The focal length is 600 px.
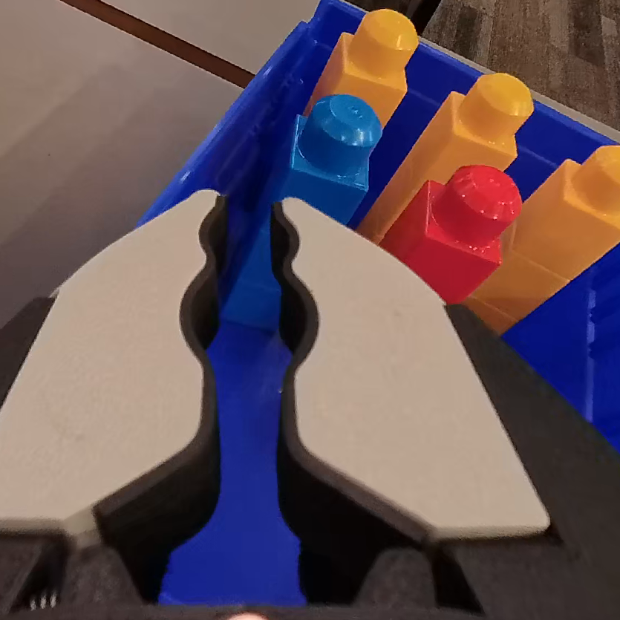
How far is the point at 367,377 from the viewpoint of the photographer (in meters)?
0.086

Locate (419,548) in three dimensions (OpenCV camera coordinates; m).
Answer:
(0.011, 0.024, 0.069)

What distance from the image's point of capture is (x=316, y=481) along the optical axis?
73mm

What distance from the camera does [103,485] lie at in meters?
0.069

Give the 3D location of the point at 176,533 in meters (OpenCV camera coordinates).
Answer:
(-0.018, 0.028, 0.078)

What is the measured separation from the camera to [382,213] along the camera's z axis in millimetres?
321

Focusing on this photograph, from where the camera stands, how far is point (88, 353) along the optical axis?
0.084 meters

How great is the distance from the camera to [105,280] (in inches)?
3.79

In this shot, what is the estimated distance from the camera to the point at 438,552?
0.069 metres

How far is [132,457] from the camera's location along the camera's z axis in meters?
0.072

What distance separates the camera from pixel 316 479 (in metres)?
0.073
